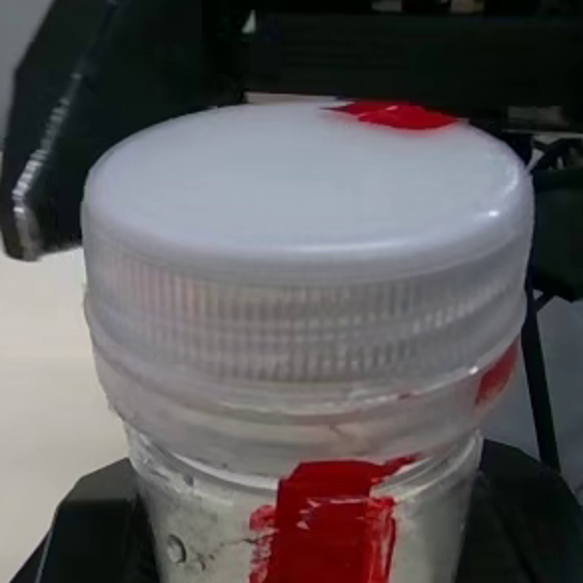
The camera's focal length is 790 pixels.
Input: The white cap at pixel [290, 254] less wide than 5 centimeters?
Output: Yes.
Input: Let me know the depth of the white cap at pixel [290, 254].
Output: 5.2 centimeters.
